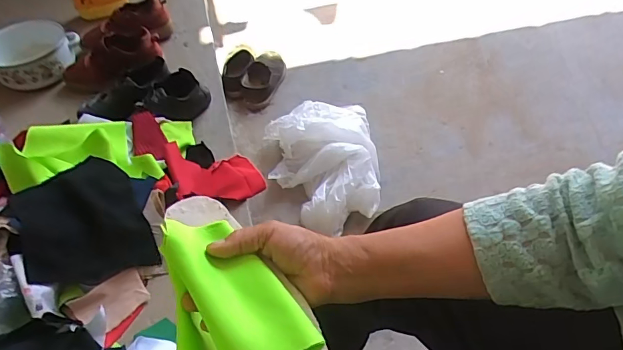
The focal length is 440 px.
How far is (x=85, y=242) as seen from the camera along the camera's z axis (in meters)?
0.739

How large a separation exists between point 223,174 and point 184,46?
1.761ft

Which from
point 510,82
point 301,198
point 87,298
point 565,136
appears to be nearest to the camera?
point 87,298

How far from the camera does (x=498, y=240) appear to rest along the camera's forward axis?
353mm

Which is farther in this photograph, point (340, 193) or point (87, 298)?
point (340, 193)

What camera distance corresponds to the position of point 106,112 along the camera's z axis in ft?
3.260

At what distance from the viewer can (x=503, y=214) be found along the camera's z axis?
0.361 metres

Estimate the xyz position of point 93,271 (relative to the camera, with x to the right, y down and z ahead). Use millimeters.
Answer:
(-368, 163, 747)

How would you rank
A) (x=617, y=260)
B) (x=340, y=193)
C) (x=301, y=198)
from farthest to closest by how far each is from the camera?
(x=301, y=198)
(x=340, y=193)
(x=617, y=260)

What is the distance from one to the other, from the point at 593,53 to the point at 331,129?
0.966 m

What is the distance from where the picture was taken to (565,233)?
0.342 m

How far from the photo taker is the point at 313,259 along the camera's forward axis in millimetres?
373

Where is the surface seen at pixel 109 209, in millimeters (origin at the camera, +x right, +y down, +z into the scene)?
(-360, 61, 787)

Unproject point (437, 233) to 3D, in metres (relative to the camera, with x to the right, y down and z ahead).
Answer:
(0.107, 0.050, 0.374)

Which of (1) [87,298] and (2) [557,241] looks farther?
(1) [87,298]

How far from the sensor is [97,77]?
1.108m

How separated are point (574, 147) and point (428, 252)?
95.9 cm

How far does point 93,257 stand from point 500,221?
0.656 metres

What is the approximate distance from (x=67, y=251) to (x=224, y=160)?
35.8 centimetres

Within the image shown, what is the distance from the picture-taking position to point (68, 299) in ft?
2.412

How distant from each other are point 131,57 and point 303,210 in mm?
569

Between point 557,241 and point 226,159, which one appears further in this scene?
point 226,159

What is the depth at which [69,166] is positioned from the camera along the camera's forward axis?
84.9 cm
